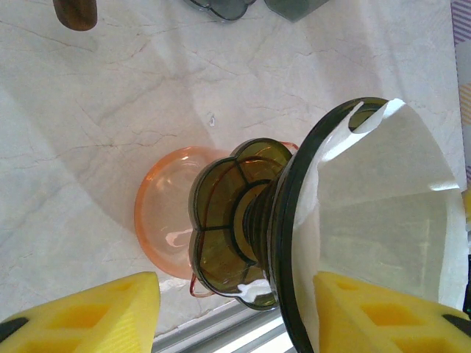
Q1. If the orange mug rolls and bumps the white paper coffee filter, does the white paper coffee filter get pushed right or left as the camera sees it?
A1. Right.

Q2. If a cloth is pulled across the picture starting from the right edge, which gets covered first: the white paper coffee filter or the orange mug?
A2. The white paper coffee filter.

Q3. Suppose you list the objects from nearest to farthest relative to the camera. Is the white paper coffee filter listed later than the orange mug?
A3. No.

